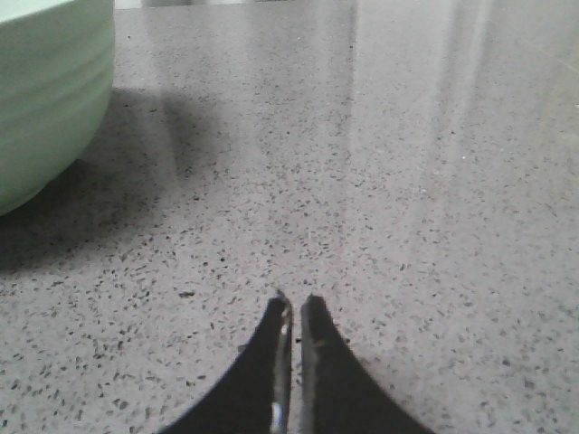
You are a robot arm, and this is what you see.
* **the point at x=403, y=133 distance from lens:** 28 centimetres
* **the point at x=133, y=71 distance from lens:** 38 centimetres
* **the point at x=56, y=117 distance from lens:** 18 centimetres
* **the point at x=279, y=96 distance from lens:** 33 centimetres
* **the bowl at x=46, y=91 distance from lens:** 17 centimetres
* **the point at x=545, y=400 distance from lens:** 14 centimetres
